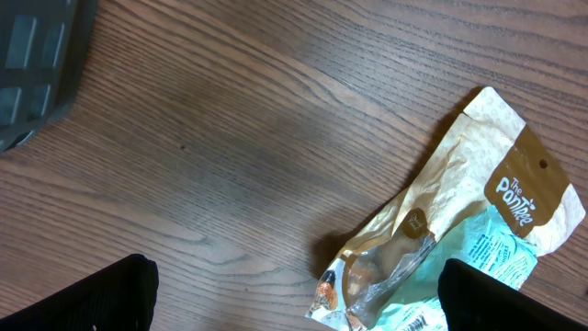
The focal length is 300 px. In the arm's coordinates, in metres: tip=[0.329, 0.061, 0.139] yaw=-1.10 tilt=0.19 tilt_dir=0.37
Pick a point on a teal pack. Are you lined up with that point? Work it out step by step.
Teal pack: pixel (480, 243)
Where the gripper would land: (289, 160)
Gap right in the image ≈ 0.128 m
Gap up in the image ≈ -0.042 m
Image right, in the arm's axes = (cos(yaw), sin(yaw)) = (cos(-1.10), sin(-1.10)) = (0.454, -0.891)
Image up, in the arm's axes = (-sin(yaw), cos(yaw)) = (0.891, 0.454)
Move = gap right * image right + gap up * image up = 0.128 * (0.454, -0.891) + (-0.042) * (0.891, 0.454) = (0.021, -0.133) m
Goal = tip + move = (0.329, 0.061) + (0.021, -0.133) = (0.350, -0.072) m
Distance to move = sqrt(0.021^2 + (-0.133)^2) = 0.135 m
Lined up (within 0.02 m)? 0.135 >= 0.02, so no
